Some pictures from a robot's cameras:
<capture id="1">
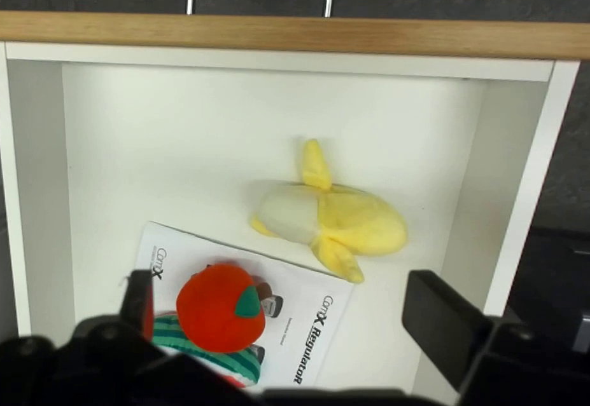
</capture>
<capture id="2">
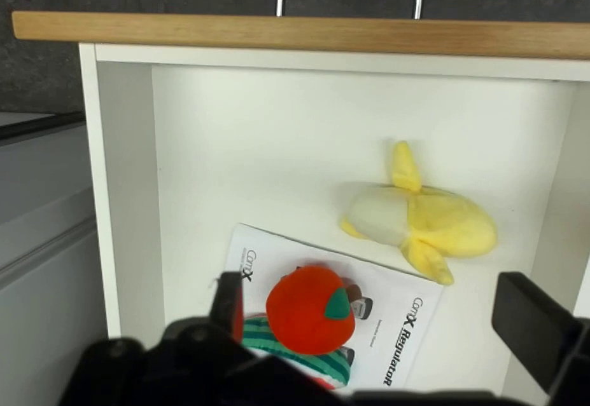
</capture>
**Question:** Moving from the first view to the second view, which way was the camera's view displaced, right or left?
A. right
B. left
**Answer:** B

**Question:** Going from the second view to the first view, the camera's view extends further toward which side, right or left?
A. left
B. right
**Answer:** B

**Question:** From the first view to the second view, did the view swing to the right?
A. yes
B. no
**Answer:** B

